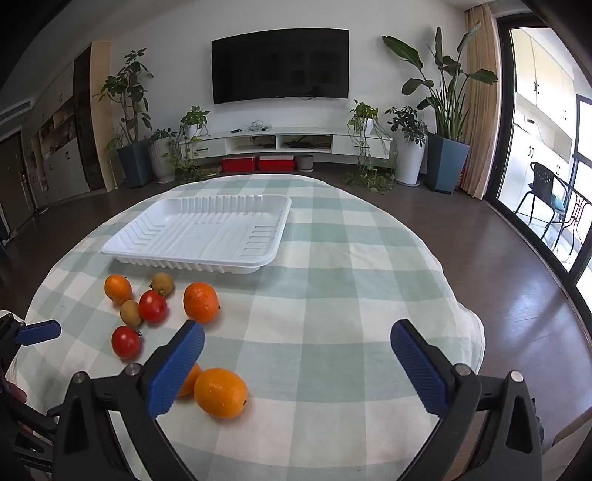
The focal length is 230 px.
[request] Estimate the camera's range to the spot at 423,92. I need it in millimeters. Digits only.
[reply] 1409
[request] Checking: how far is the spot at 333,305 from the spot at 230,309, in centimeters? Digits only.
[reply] 9.2
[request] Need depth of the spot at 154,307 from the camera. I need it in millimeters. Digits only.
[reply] 171
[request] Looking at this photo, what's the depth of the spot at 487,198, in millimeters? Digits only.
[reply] 1630
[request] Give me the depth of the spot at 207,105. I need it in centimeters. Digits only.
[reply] 161.7
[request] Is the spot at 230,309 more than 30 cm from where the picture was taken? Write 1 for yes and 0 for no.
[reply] 0
